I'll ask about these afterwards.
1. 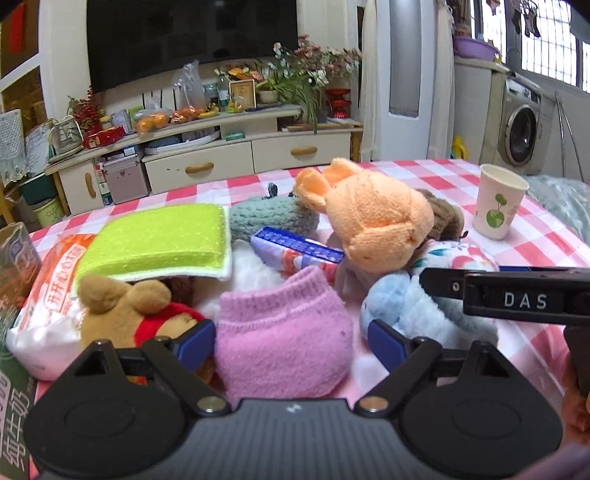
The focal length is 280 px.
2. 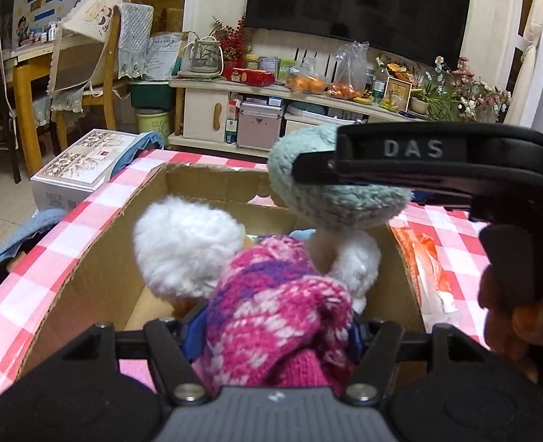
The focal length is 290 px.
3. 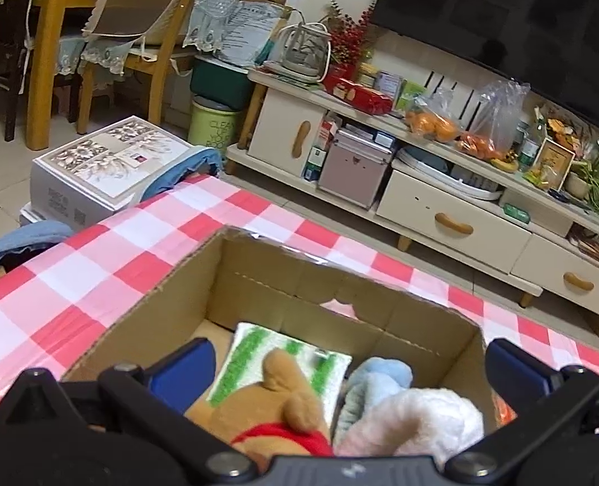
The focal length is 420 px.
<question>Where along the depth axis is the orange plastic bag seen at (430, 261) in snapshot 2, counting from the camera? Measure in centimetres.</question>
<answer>Close to 23.8 cm.</answer>
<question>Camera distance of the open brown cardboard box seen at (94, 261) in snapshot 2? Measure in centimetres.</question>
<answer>The depth is 16.5 cm.</answer>
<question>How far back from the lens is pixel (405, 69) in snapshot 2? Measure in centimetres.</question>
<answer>Its depth is about 130.3 cm.</answer>
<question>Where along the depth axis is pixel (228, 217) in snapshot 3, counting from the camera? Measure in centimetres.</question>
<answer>About 50.4 cm from the camera.</answer>
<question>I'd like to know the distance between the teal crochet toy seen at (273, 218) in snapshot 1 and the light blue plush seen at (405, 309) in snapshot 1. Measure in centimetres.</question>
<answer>approx 13.2 cm</answer>
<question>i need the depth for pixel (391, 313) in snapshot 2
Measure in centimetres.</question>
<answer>That's 17.7 cm.</answer>
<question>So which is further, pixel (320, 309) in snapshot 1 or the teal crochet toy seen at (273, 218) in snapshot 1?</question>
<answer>The teal crochet toy seen at (273, 218) in snapshot 1.</answer>
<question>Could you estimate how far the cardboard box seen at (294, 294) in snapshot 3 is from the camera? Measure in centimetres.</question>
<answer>30.9 cm or so.</answer>
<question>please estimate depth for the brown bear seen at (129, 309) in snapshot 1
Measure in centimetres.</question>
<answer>Roughly 13.2 cm.</answer>
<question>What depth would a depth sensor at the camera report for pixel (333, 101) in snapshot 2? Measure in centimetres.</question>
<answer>The camera is 122.6 cm from pixel (333, 101) in snapshot 2.</answer>
